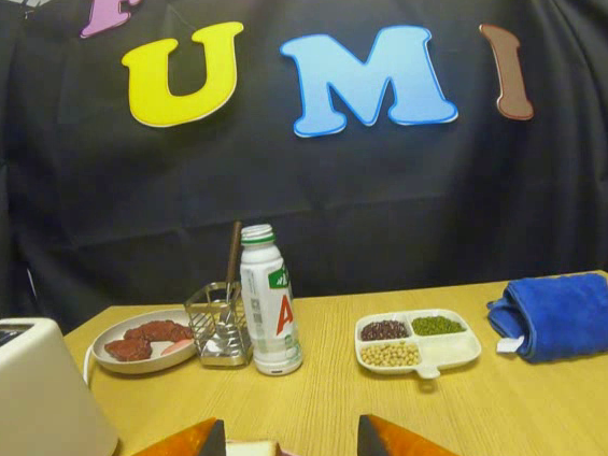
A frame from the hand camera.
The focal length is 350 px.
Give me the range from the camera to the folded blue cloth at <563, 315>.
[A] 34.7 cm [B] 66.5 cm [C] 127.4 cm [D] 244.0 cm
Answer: [A] 34.7 cm
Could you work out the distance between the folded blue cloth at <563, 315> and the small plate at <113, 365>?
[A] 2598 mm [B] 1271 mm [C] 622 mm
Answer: [C] 622 mm
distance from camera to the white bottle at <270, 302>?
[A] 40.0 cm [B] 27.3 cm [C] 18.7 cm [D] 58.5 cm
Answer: [A] 40.0 cm
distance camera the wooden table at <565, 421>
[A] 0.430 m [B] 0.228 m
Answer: [B] 0.228 m
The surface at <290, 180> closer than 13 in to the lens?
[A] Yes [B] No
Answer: [B] No
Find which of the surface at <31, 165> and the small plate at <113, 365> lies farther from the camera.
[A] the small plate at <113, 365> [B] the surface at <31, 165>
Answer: [B] the surface at <31, 165>
